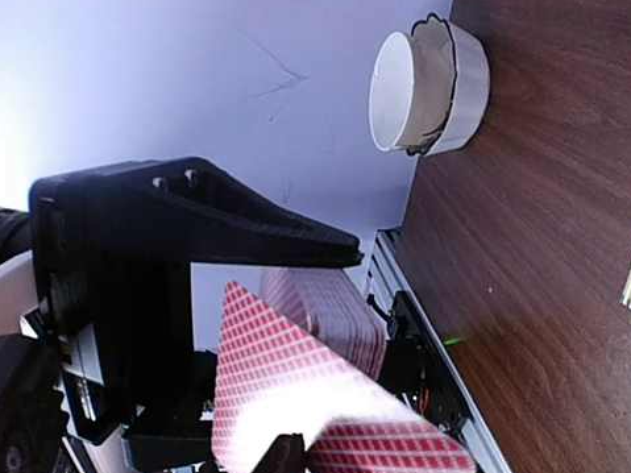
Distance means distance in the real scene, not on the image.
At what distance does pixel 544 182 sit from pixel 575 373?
0.14m

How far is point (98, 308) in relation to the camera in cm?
12.7

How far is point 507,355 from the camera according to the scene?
0.34m

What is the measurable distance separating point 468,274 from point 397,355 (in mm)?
122

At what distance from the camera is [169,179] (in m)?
0.14

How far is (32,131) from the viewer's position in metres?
0.49

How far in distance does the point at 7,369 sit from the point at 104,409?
0.08 metres

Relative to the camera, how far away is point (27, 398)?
0.09 m

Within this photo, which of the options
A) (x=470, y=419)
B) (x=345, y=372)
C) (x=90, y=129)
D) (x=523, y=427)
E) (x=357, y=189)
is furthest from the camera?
(x=357, y=189)

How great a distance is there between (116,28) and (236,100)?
0.561 ft

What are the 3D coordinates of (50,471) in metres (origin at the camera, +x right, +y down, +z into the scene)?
(-0.072, 0.063, 0.095)

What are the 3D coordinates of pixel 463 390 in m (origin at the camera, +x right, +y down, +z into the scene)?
(0.141, 0.152, 0.403)

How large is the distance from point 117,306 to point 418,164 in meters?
0.43

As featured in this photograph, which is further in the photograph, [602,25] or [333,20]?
[333,20]

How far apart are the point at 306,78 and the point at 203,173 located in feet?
1.28

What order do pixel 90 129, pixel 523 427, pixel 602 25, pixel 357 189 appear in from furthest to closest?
pixel 357 189
pixel 90 129
pixel 523 427
pixel 602 25

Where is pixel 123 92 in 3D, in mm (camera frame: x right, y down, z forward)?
(-234, -168, 486)

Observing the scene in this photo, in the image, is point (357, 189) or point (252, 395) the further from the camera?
point (357, 189)

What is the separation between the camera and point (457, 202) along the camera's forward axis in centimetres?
42.4

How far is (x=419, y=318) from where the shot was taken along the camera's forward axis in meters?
0.50

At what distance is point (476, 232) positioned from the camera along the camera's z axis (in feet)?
1.28

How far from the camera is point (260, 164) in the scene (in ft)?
1.85

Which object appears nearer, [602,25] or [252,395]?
[252,395]
